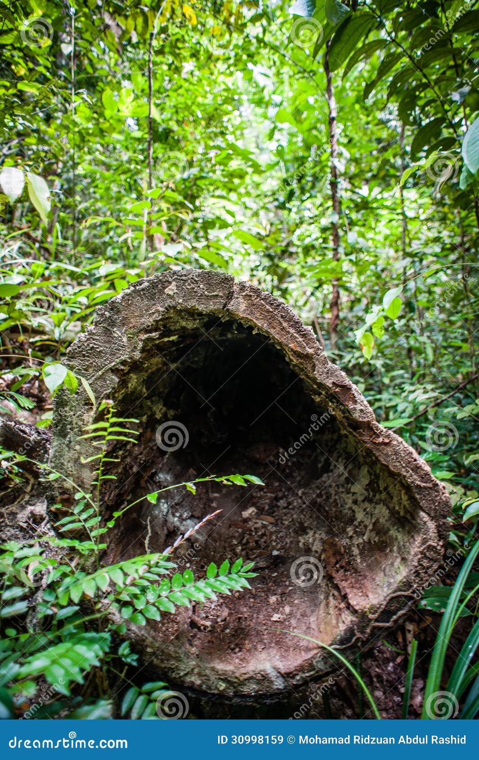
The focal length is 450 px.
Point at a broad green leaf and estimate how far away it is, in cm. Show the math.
Position in the image: (349, 38)
Edge pixels: (329, 67), (367, 13)
Apparent size = √((367 − 329)² + (67 − 13)²) = 66 px
True size ≈ 11.7 cm
Distance from the camera = focal length × true size / apparent size = 450 × 11.7 / 66 = 79.8 cm
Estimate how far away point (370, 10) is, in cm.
79.8
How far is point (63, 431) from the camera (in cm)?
71.5
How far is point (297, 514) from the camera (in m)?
0.946
